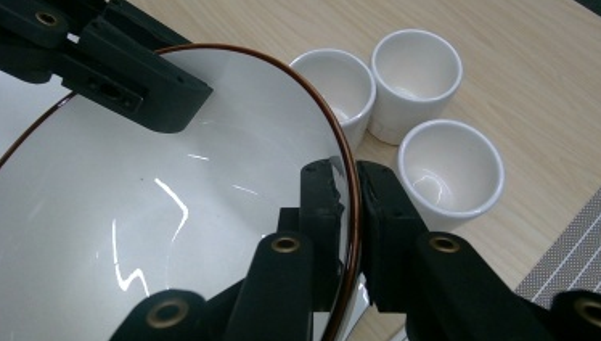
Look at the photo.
- Note to self: check how much farther the spot at <139, 126> is from the camera than the spot at <468, 261>.
- My estimate is 5.9 centimetres.
- Where along the depth axis is the spot at <553, 272>, counting from the camera?
- Looks like 24.2 centimetres.
- Who's farther from the camera here, the spot at <449, 71> or the spot at <243, 118>?
- Farther: the spot at <449, 71>
- From the camera's point of view, which is nearer: the spot at <211, 57> or the spot at <367, 18>?
- Looks like the spot at <211, 57>.
- How far is the spot at <211, 57> away from the spot at <139, 126>?
- Roughly 4.1 centimetres in a straight line.
- Distance, the spot at <553, 272> to the spot at <468, 261>?
- approx 24.2 centimetres
